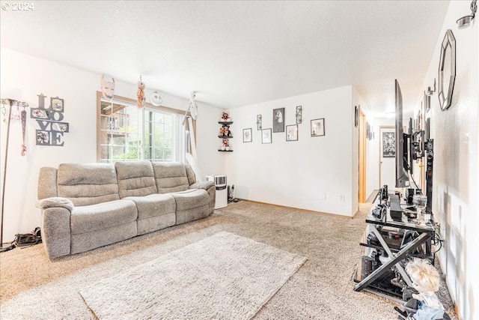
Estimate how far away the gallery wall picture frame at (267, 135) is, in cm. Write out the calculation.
Opposite edges: (266, 128), (266, 143)
Physical size ≈ 34.8 cm
Size in pixels = 143 − 128 = 15 px
Focal length ≈ 210 px
Distance from the camera = focal length × physical size / size in pixels = 210 × 34.8 / 15 = 487.2 cm
